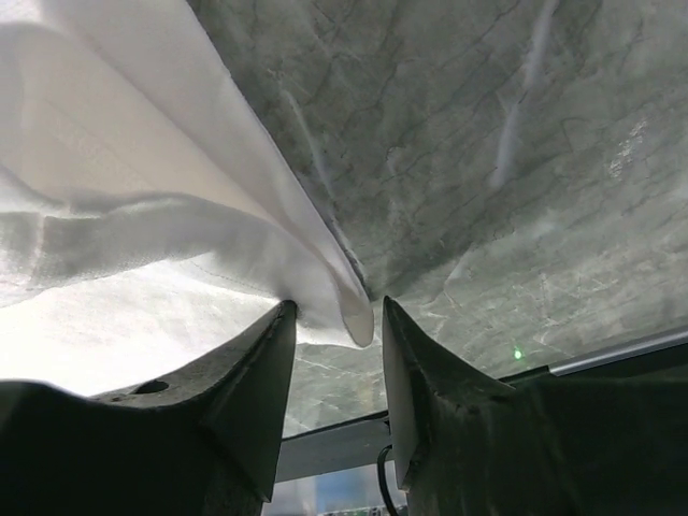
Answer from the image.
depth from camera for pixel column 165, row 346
about 17.2 centimetres

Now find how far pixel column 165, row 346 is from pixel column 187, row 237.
about 8.4 centimetres

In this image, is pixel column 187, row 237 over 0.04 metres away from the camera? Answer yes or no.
yes

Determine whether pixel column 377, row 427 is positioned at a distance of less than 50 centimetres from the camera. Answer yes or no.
yes

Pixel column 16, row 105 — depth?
about 8.0 centimetres

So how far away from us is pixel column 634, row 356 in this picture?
about 20.8 centimetres

